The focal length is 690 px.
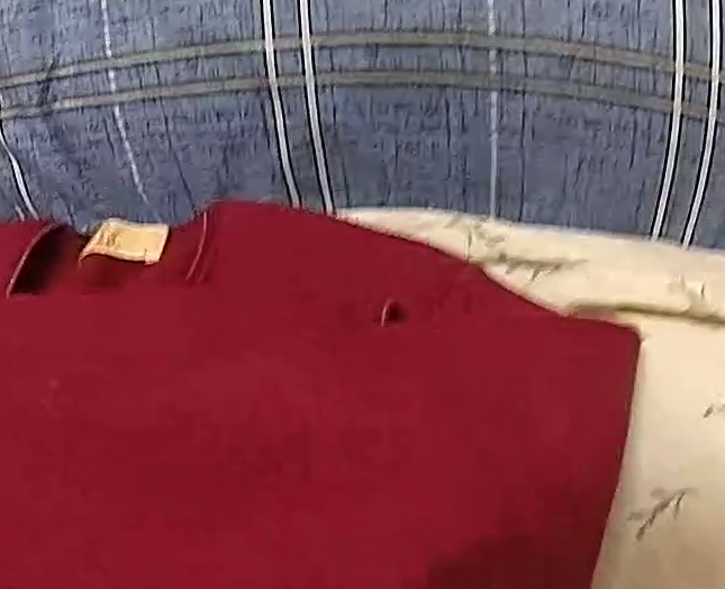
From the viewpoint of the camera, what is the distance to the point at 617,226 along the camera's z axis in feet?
0.904

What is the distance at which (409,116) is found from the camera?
26.8cm

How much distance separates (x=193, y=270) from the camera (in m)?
0.270

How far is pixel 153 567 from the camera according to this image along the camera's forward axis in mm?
165

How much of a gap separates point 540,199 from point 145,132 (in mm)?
168

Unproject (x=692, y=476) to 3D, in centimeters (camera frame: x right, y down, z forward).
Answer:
(10.2, 5.0, 18.8)

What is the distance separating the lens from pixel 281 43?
0.859ft

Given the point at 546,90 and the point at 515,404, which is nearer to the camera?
the point at 515,404

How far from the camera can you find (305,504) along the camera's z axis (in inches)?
6.76

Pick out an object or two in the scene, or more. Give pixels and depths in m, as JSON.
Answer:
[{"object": "red shirt", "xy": [172, 461], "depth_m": 0.187}]

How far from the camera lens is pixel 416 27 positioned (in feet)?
0.825

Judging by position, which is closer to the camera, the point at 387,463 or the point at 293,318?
the point at 387,463

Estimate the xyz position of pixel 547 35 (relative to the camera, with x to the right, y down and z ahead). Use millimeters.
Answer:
(70, -100, 242)

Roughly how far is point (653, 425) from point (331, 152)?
162 mm

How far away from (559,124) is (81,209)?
217mm

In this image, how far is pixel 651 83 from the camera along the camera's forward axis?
0.241m

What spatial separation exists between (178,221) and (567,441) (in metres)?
0.206

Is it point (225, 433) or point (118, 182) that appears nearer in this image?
point (225, 433)
